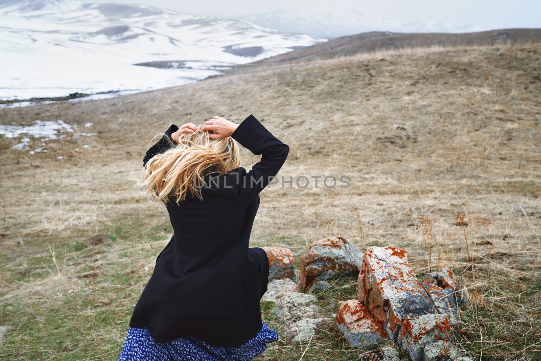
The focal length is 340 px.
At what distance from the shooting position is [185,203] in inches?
77.7

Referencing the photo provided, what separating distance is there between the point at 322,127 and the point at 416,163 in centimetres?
435

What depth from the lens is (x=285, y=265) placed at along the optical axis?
164 inches

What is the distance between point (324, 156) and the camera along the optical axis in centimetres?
1128

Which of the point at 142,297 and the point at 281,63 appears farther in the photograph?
the point at 281,63

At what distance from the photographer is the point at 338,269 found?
149 inches

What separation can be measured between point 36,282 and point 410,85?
49.5 ft

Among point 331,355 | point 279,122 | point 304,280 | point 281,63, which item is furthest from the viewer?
point 281,63

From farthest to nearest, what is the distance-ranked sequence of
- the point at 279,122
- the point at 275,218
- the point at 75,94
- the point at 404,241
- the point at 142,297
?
the point at 75,94
the point at 279,122
the point at 275,218
the point at 404,241
the point at 142,297

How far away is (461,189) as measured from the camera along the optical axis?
303 inches

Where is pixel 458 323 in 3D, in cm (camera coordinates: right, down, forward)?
(149, 114, 272)

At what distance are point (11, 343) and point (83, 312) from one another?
67 centimetres

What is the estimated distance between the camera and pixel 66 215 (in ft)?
24.1

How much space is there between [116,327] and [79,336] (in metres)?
0.34

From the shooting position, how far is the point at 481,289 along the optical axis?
3.25 metres

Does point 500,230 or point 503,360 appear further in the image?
point 500,230

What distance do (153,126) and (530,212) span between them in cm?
1514

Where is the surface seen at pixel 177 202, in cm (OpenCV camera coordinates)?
(-52, 12, 191)

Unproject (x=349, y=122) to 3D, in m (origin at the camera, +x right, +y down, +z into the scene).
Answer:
(3.05, -2.24, 13.25)

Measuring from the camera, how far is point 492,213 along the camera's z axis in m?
6.03

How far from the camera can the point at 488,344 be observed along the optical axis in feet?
8.21

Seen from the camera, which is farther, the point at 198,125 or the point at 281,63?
the point at 281,63

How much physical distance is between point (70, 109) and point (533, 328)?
22848 millimetres
